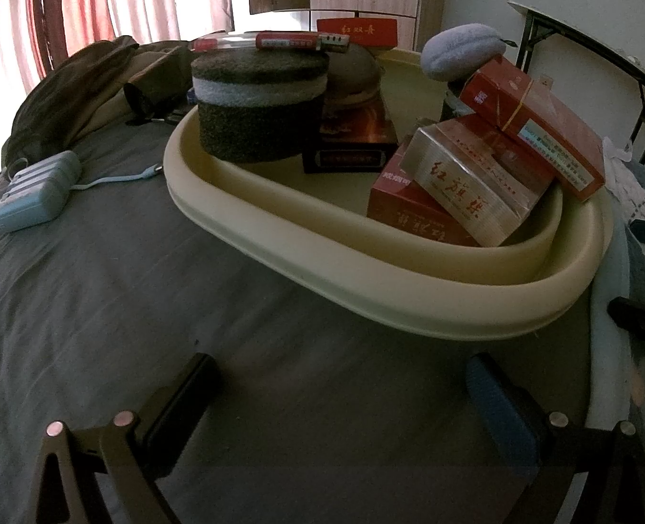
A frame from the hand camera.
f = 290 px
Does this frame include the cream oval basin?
Yes
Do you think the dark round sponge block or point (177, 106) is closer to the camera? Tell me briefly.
The dark round sponge block is in front.
